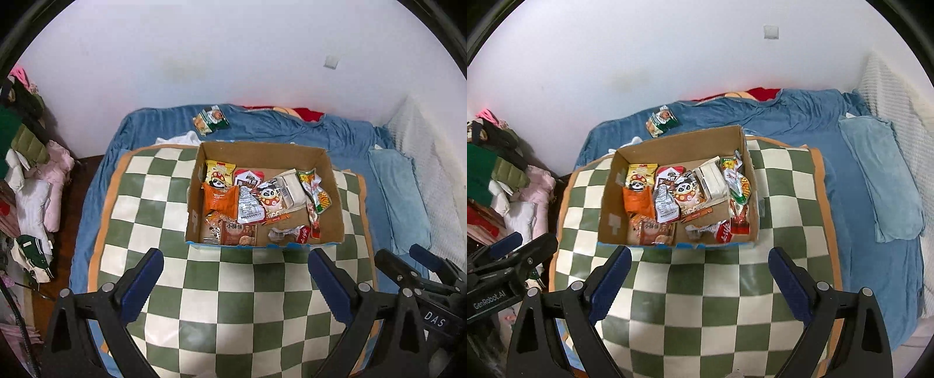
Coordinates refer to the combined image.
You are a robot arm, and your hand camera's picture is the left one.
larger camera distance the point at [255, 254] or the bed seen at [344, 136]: bed seen at [344, 136]
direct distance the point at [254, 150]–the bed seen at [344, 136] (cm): 85.7
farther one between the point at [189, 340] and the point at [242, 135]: point at [242, 135]
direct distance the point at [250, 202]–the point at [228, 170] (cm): 11.7
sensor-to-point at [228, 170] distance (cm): 49.4
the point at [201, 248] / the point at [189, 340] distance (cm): 22.5
